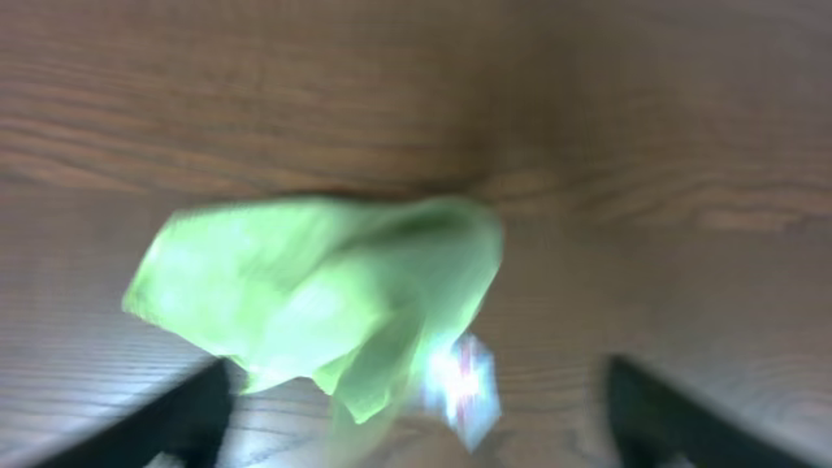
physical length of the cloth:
0.266 metres
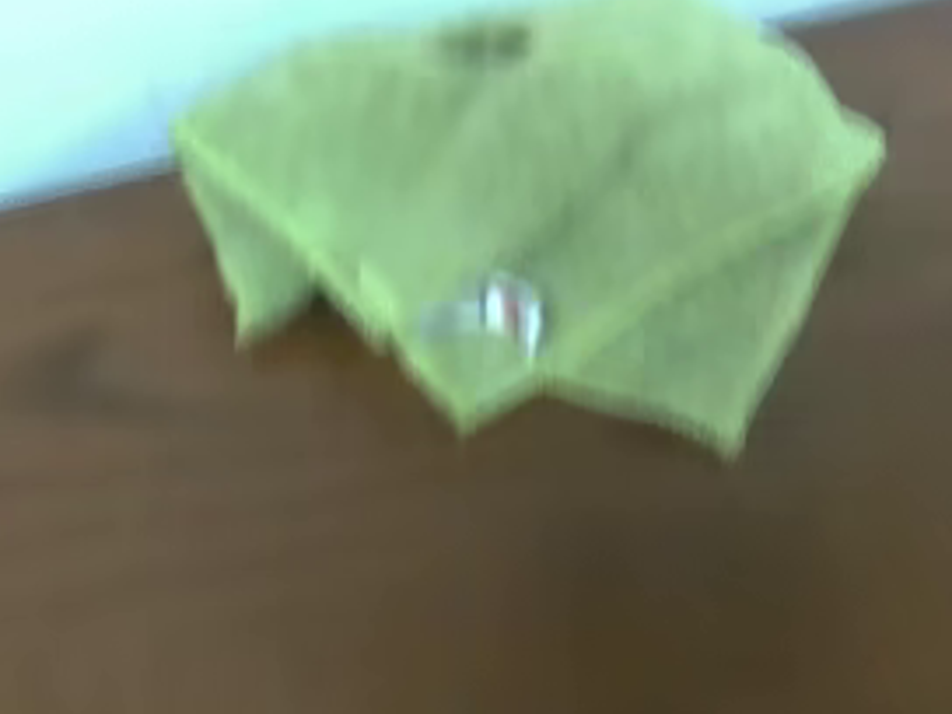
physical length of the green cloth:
0.192 metres
